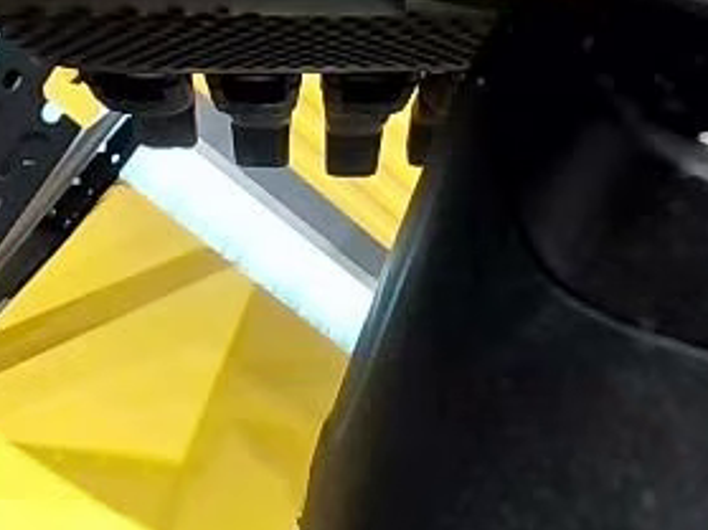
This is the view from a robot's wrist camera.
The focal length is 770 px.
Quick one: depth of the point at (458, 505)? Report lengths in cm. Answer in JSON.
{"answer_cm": 7.3}

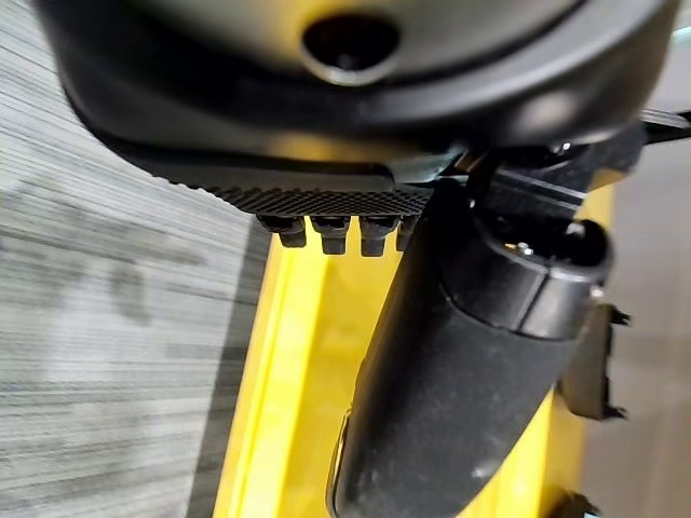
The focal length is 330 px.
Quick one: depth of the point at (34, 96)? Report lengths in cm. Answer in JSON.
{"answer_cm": 47.6}

